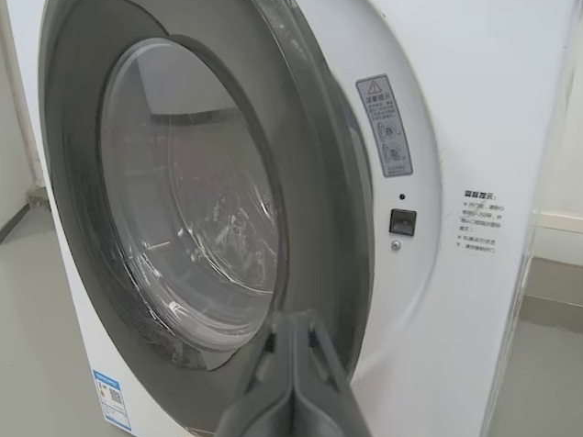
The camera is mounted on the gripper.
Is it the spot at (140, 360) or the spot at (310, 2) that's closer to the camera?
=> spot at (310, 2)
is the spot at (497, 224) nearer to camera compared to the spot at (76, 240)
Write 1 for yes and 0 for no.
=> 1
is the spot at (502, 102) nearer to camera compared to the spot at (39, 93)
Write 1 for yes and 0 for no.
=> 1
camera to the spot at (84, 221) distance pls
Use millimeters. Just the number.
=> 554
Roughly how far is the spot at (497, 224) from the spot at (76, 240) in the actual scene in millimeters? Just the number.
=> 485
